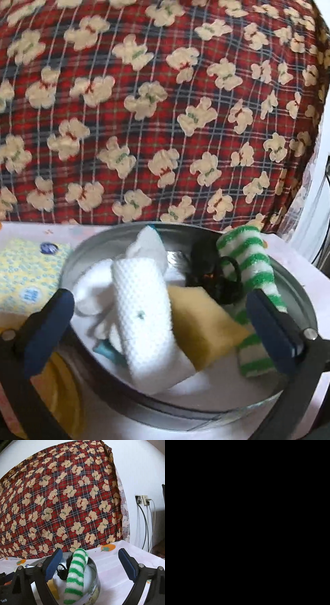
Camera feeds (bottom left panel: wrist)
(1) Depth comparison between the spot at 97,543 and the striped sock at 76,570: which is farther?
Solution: The spot at 97,543.
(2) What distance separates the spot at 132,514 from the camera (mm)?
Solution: ~483 millimeters.
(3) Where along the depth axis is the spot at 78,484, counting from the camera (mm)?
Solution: ~401 millimeters.
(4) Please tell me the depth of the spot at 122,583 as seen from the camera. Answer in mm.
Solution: ~149 millimeters.
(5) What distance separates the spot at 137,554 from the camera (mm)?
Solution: ~259 millimeters.
